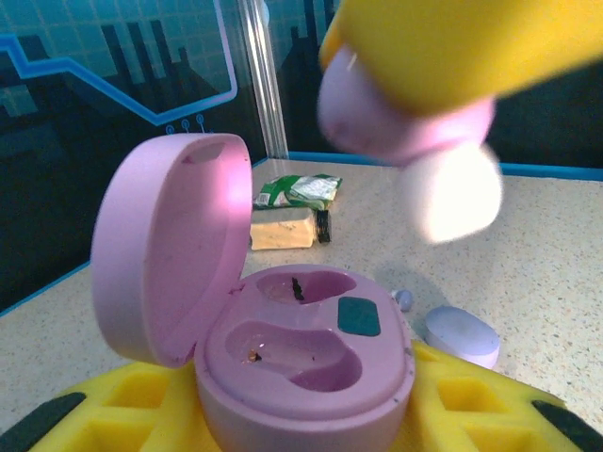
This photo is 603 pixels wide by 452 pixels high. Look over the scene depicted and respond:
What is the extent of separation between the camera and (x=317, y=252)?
459 millimetres

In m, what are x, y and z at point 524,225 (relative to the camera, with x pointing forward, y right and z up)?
(0.447, 0.274, 0.000)

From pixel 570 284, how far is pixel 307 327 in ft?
1.250

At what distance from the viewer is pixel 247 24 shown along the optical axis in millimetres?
742

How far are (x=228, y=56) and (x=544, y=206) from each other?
61.6 cm

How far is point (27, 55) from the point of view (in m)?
0.456

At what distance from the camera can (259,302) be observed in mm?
79

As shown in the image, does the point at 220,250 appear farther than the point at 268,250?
No

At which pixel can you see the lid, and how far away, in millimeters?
(170, 245), 68 millimeters

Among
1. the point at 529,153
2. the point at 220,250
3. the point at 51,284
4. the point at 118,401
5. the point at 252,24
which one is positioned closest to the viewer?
the point at 118,401

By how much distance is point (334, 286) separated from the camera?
0.096 meters

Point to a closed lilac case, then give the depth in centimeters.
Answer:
(462, 334), 28.2 centimeters

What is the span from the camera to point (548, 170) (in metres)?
0.601

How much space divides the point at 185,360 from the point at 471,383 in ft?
0.169

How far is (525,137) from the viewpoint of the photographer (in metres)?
0.609

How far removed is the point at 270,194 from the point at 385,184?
0.689 feet

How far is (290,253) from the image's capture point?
468 millimetres

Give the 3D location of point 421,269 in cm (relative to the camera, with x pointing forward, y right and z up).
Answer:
(40.2, 13.2, -4.9)

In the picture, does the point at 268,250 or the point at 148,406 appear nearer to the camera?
the point at 148,406
